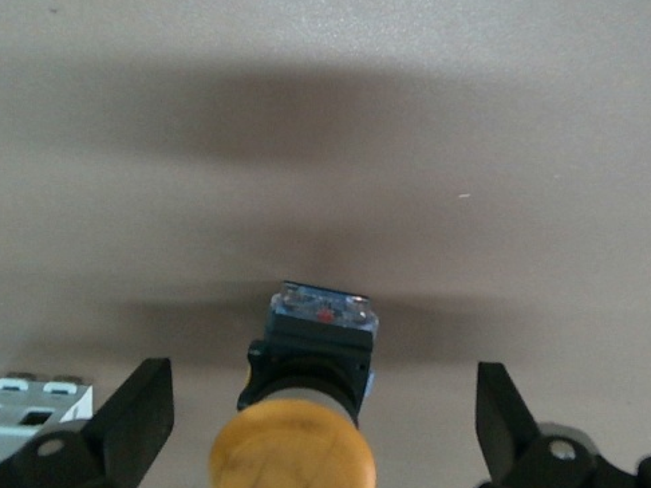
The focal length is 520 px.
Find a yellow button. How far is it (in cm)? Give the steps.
Location: (287, 452)
Opposite edges: (210, 453), (371, 453)
Size in the image = 371 - 210 = 161 px
True size ≈ 3.6 cm
Depth = focal length × true size / size in the image = 520 × 3.6 / 161 = 11.6 cm
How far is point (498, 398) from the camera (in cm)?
12.6
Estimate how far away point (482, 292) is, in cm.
19.1
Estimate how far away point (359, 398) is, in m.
0.151
